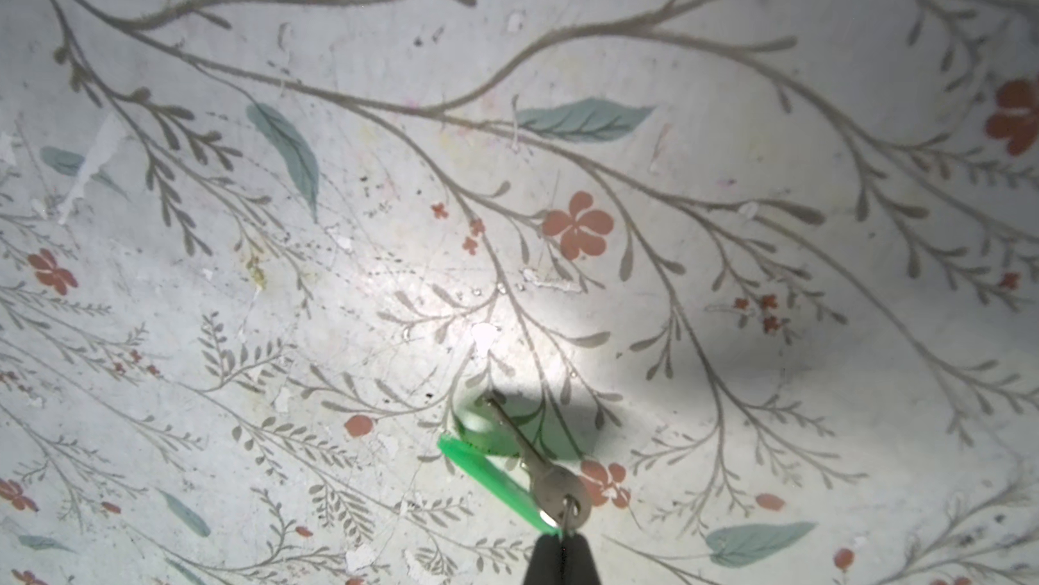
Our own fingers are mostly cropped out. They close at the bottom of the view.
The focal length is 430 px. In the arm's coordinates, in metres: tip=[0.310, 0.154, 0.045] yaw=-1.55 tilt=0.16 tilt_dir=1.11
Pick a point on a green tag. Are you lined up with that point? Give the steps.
Green tag: at (490, 474)
Going straight down, the gripper lands at: (576, 442)
Error right in the image ~ -0.024 m
Error up in the image ~ -0.007 m
Image right, in the arm's axes = (cos(yaw), sin(yaw)) = (cos(-1.55), sin(-1.55)) = (0.021, -1.000)
Image up, in the arm's axes = (-sin(yaw), cos(yaw)) = (1.000, 0.021)
Move = error right * image right + error up * image up = -0.024 * (0.021, -1.000) + (-0.007) * (1.000, 0.021) = (-0.008, 0.024) m
New position = tip + move = (0.310, 0.154) + (-0.008, 0.024) = (0.302, 0.178) m
Length of the move = sqrt((-0.008)**2 + 0.024**2) = 0.025 m
Lined up (within 0.02 m)? 0.025 >= 0.02, so no
